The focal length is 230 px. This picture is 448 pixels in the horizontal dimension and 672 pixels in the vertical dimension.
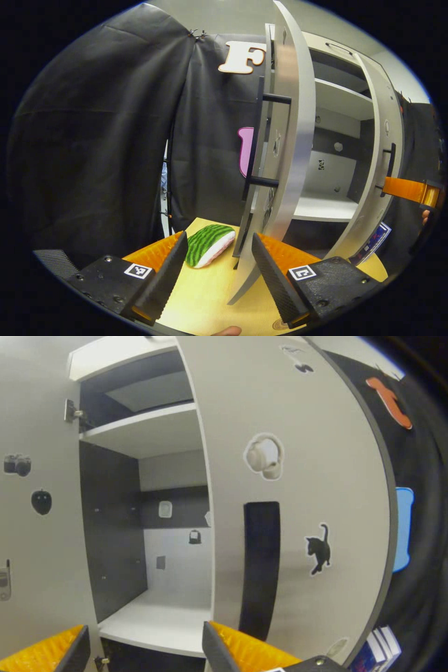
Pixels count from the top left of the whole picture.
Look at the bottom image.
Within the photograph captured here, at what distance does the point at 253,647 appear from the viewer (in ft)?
0.341

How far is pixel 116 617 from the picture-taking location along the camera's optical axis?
0.379 meters

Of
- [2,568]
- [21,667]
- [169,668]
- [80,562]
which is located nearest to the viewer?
[21,667]

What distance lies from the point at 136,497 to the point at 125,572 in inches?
9.37

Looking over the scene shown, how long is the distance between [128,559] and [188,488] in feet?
0.909

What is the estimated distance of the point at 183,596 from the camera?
54.7 cm

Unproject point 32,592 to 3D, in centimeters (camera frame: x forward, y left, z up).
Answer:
(18.9, 25.2, -13.6)

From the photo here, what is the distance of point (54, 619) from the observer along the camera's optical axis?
21.6cm

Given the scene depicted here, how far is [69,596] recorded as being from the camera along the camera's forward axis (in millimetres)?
260

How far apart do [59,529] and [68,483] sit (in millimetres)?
91

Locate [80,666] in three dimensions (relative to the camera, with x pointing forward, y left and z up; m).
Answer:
(0.075, 0.075, -0.110)

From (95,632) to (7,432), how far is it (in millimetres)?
440

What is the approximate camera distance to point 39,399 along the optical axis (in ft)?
0.746

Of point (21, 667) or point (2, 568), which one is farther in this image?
point (2, 568)

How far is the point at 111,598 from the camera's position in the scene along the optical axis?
39.1 cm

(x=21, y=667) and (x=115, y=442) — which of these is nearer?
(x=21, y=667)

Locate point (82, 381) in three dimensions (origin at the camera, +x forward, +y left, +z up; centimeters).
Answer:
(33.2, 25.6, 31.8)

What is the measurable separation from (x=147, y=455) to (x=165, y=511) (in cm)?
19.1

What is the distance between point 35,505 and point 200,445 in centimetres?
40.0

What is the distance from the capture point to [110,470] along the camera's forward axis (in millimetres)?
446

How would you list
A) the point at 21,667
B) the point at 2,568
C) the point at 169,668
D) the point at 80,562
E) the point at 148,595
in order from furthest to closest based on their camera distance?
the point at 148,595 → the point at 169,668 → the point at 80,562 → the point at 2,568 → the point at 21,667

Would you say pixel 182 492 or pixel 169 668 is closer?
pixel 169 668

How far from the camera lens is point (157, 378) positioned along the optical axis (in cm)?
41.3
